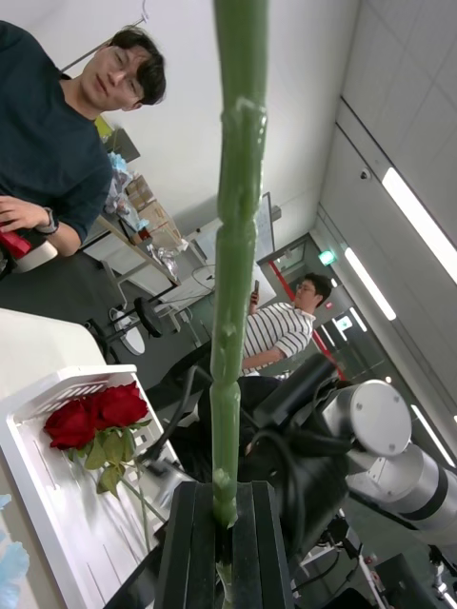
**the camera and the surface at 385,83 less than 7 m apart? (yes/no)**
Yes

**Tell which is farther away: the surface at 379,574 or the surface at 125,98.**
The surface at 379,574.

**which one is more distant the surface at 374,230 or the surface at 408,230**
The surface at 374,230 is farther.

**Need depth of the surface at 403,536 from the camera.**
4.47 m or so.

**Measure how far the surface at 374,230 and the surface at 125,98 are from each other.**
I'd say 3.88 m.

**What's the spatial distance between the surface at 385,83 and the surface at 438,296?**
Close to 2.14 m.

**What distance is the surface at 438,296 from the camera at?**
3.85 m from the camera.

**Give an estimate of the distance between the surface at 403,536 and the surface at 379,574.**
0.53 m

